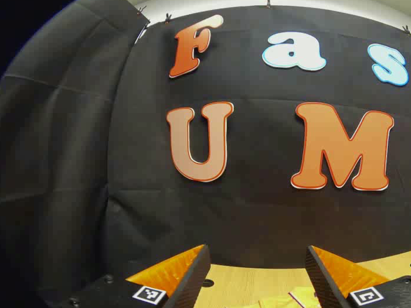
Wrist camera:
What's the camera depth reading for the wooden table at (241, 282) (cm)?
Around 51.1 cm.
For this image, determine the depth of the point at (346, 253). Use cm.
Looks like 45.8 cm.
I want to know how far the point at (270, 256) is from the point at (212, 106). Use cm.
approx 66.8 cm
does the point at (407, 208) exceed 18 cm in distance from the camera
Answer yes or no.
yes
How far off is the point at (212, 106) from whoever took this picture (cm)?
About 65.1 cm.
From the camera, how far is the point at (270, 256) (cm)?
About 58.1 cm.
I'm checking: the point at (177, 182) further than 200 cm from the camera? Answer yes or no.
no
